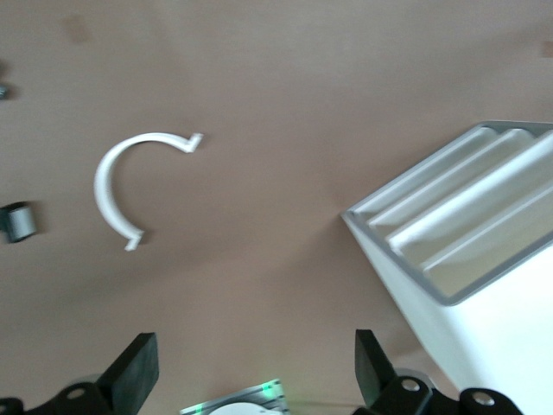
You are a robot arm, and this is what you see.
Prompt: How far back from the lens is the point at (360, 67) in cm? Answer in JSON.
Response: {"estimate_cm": 48.9}

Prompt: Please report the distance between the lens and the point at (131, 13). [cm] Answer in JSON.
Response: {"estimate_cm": 41.9}

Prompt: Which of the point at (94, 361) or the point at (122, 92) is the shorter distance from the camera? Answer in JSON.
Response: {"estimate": "point at (122, 92)"}

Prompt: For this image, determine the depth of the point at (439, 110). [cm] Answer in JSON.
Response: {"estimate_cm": 53.0}

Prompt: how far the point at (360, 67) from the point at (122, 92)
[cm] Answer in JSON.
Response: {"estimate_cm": 33.7}

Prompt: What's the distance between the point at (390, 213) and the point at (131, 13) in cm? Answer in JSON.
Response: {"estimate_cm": 43.1}

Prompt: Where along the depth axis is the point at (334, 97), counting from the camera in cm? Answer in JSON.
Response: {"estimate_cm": 49.7}

